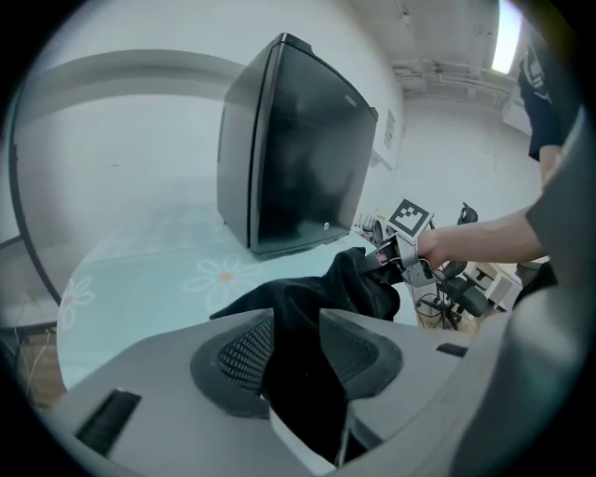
Input: What depth would a depth sensor at the camera report for pixel (340,147)? Round it.
Output: Roughly 31 cm from the viewpoint.
Input: What depth would a depth sensor at the camera report for pixel (264,264)? Round it.
Output: Roughly 32 cm from the viewpoint.
Input: What depth would a depth sensor at the camera report for pixel (341,189)? Round it.
Output: Roughly 38 cm from the viewpoint.
Input: What depth would a depth sensor at the camera report for pixel (257,121)? Round it.
Output: Roughly 20 cm from the viewpoint.
Input: What depth would a depth sensor at the camera report for pixel (387,174)? Round it.
Output: Roughly 216 cm from the viewpoint.
